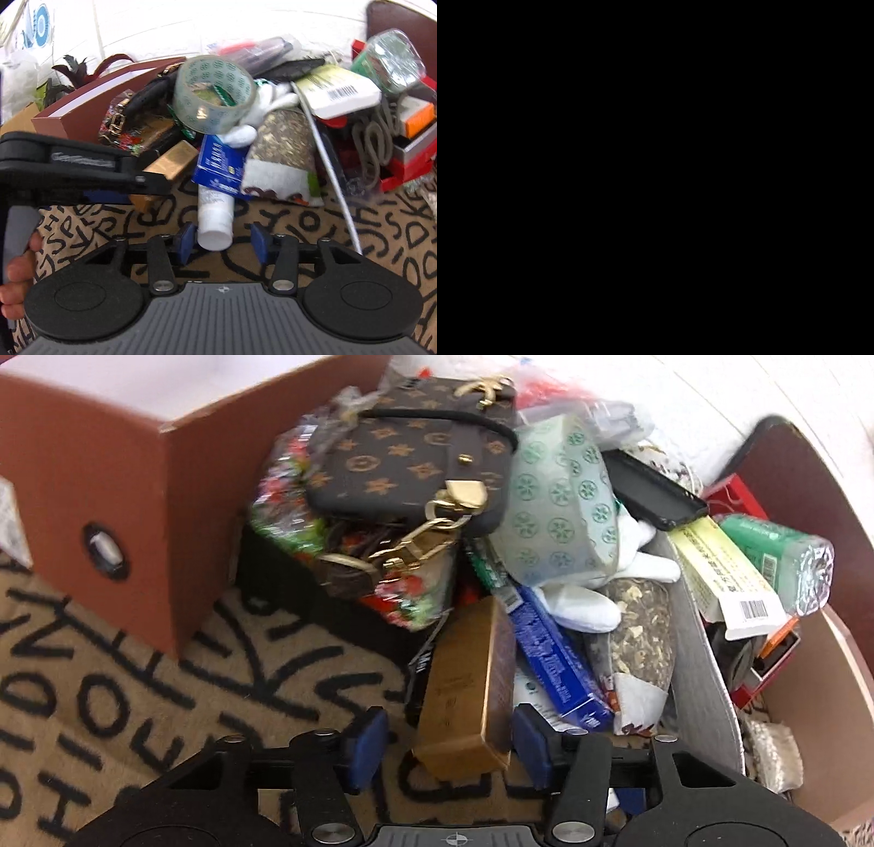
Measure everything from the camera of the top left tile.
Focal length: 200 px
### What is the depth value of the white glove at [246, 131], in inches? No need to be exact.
~8 in

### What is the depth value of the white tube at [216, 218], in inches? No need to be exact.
~6 in

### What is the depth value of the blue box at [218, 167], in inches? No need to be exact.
~8 in

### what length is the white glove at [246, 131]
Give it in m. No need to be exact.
~0.04 m

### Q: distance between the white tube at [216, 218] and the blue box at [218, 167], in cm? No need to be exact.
~7 cm

